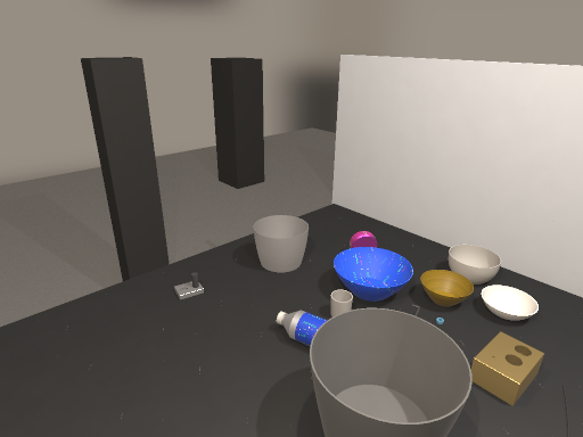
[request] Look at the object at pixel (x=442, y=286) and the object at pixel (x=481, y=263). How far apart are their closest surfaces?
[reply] 4 centimeters
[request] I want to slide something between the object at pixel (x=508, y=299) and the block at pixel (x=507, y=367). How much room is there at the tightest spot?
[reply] 11 centimeters
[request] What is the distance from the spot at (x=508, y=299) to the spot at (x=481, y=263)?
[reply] 17 centimeters
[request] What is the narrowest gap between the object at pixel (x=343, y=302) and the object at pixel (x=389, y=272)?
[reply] 2 centimeters
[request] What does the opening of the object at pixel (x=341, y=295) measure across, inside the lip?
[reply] 5 centimeters
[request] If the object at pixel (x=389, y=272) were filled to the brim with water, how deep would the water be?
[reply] 8 centimeters
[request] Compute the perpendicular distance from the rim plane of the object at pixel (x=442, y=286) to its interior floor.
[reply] 5 centimeters
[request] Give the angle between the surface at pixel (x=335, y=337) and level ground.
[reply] 81 degrees
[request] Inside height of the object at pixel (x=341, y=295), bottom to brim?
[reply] 5 centimeters
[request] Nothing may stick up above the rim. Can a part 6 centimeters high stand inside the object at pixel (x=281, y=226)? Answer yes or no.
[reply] Yes
